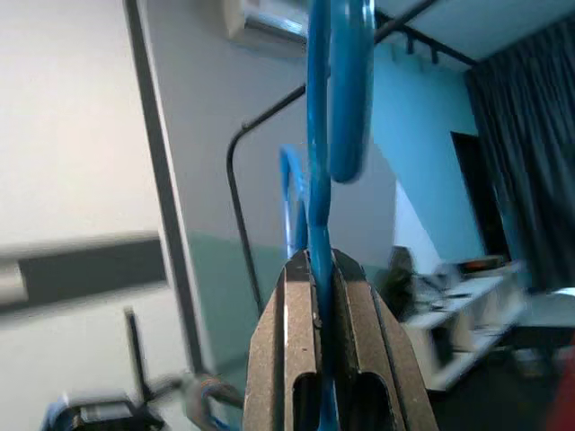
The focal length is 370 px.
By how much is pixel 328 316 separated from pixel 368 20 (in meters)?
0.062

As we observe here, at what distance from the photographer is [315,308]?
7.6 centimetres

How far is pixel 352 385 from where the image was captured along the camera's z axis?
0.220 feet

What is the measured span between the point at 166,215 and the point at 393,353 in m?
1.240

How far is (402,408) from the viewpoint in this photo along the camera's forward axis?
0.209ft

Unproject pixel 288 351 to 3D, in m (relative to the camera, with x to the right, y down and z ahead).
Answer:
(0.000, 0.026, 0.068)

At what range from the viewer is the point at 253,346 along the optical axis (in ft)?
0.240

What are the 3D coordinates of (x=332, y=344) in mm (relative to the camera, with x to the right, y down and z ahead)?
(10, 29, 78)

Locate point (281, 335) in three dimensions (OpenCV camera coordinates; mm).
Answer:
(-1, 25, 72)

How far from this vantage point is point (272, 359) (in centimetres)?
6.9

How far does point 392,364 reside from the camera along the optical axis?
68 millimetres

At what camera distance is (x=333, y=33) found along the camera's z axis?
0.234 ft

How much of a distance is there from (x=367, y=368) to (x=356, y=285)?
0.068 ft

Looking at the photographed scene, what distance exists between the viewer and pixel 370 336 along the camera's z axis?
7.2cm

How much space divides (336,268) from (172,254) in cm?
119.9

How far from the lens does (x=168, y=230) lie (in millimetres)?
1226
